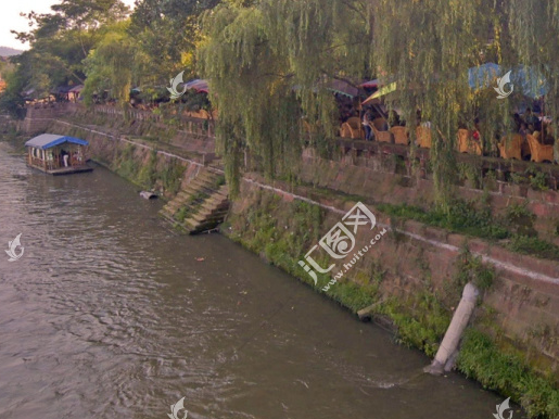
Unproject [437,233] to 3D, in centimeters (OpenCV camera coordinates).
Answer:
(321, 49, 1284)

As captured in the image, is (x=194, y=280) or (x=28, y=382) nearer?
(x=28, y=382)

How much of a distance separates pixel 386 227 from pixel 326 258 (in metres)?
2.38

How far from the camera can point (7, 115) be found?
65081mm

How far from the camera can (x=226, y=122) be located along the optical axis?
1832 centimetres

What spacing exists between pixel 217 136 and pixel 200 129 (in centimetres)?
1103

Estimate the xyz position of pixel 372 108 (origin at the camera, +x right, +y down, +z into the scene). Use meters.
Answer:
(2.66, -2.87, 18.35)

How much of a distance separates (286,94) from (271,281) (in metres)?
4.90

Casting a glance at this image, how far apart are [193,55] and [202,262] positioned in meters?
13.7

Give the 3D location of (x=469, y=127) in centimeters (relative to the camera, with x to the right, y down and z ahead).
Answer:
(392, -169, 1312)

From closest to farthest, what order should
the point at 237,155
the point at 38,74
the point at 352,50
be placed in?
1. the point at 352,50
2. the point at 237,155
3. the point at 38,74

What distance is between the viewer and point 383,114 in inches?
714

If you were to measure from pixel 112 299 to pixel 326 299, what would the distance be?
5.25m

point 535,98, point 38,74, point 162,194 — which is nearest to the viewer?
point 535,98

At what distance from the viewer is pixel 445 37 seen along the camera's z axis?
11811mm

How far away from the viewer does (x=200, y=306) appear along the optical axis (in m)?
15.4

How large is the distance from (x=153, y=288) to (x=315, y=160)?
20.1ft

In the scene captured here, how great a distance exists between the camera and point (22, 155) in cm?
4625

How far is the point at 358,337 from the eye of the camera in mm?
13102

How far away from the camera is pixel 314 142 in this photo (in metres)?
18.6

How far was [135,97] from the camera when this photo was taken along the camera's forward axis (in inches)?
1723

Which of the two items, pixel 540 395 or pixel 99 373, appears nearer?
pixel 540 395

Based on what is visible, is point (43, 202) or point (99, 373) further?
point (43, 202)
